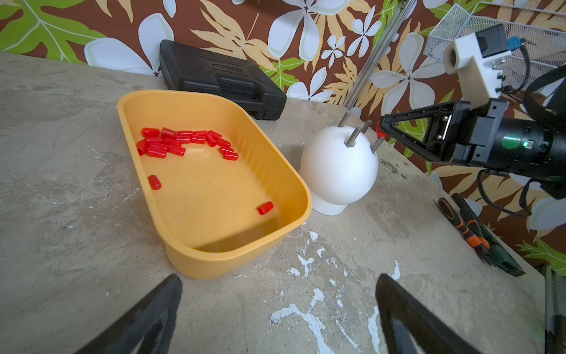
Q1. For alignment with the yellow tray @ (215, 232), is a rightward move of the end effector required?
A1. No.

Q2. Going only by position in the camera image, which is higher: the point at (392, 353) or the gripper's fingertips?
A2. The gripper's fingertips.

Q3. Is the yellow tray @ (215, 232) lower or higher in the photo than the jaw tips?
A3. Higher.

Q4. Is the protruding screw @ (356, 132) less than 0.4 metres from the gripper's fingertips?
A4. Yes.

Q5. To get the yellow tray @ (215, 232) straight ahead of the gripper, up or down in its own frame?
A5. Down.

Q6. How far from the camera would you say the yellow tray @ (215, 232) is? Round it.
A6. 0.23 metres.

